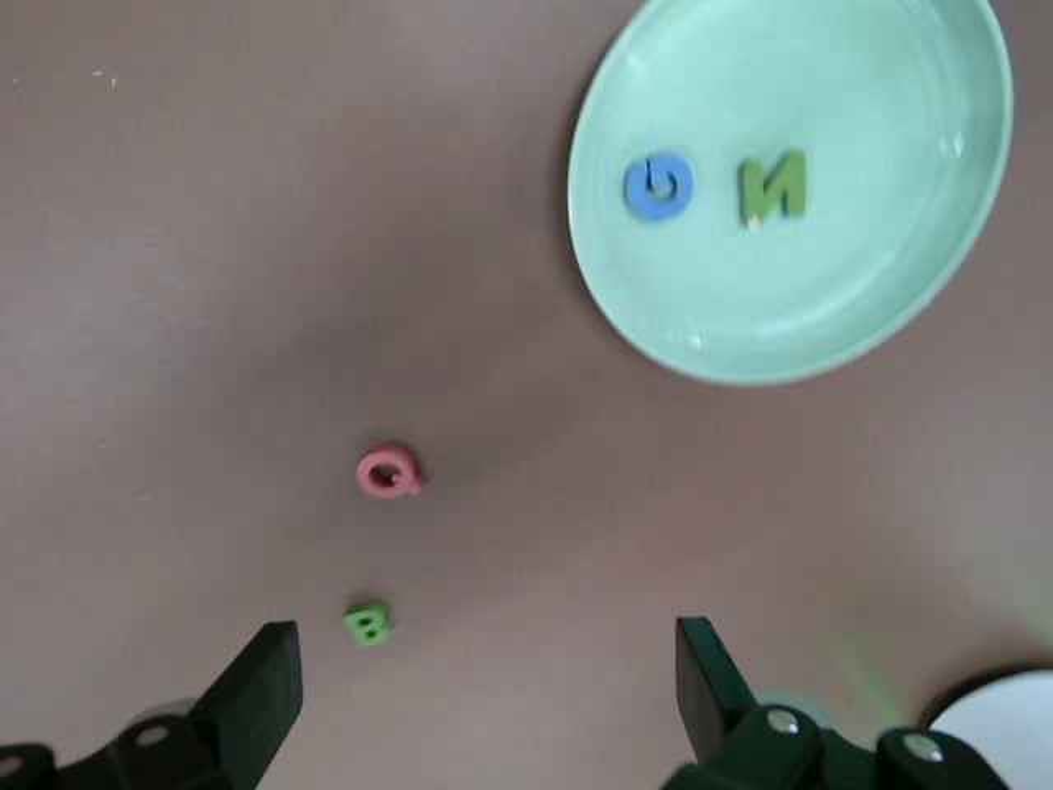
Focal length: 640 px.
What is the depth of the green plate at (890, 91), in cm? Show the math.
Actual size ≈ 19.8 cm
Opposite edges: (568, 192), (996, 192)
Size in pixels = 996 - 568 = 428 px
Depth = focal length × actual size / size in pixels = 640 × 19.8 / 428 = 29.6 cm
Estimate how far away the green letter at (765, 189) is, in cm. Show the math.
Actual size ≈ 3.1 cm
Opposite edges: (741, 189), (805, 189)
Size in pixels = 805 - 741 = 64 px
Depth = focal length × actual size / size in pixels = 640 × 3.1 / 64 = 31.0 cm
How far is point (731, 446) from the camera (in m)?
0.380
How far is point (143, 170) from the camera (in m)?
0.291
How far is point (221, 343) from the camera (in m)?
0.333
